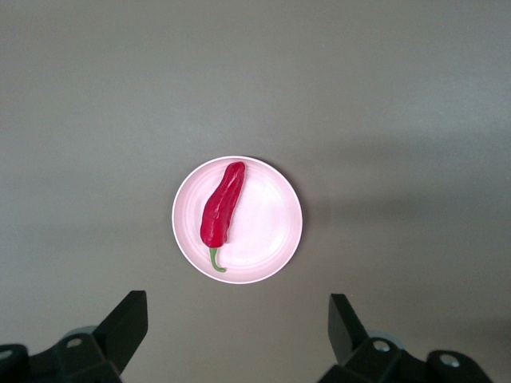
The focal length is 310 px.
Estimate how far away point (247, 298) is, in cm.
51.1
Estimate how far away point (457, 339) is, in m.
0.484
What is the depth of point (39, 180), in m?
0.516
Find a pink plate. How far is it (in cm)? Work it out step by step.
Position in the image: (265, 231)
Edge pixels: (191, 173), (283, 266)
Size in pixels = sqrt((283 - 191)^2 + (266 - 173)^2) = 131 px
Real size ≈ 19.8 cm
Distance from the camera = focal length * real size / size in pixels = 310 * 19.8 / 131 = 46.9 cm
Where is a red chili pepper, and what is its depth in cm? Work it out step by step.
Position in the image: (220, 205)
Edge pixels: (210, 260), (230, 163)
Size in pixels = sqrt((230 - 210)^2 + (260 - 163)^2) = 99 px
Real size ≈ 15.5 cm
Distance from the camera = focal length * real size / size in pixels = 310 * 15.5 / 99 = 48.5 cm
